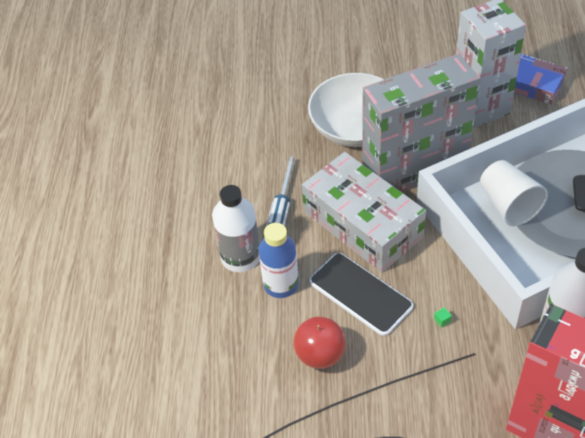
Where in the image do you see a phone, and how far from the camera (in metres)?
(361, 293), 1.366 metres

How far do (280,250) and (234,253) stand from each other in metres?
0.099

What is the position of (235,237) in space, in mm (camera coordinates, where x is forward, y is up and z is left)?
(1344, -26, 80)

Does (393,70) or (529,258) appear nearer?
(529,258)

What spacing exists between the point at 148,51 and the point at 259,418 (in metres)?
0.762

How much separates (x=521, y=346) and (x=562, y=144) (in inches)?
15.14

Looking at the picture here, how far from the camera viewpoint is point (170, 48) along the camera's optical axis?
1725 millimetres

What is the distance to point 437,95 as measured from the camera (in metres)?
1.348

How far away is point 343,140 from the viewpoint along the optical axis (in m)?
1.499

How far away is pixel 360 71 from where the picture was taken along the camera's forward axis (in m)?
1.660

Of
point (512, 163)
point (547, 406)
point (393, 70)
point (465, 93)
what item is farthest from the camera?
point (393, 70)

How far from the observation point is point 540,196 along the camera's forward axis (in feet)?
4.601

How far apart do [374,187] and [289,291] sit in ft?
0.661

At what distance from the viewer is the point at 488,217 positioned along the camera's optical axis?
1446 millimetres

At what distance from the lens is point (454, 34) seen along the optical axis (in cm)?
170.6

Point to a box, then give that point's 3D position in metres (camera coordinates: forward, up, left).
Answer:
(539, 79), at (1.586, 0.233, -0.410)

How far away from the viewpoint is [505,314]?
52.61 inches

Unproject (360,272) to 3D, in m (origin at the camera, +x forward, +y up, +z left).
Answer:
(1.389, -0.078, -0.099)

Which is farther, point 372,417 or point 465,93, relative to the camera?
point 465,93
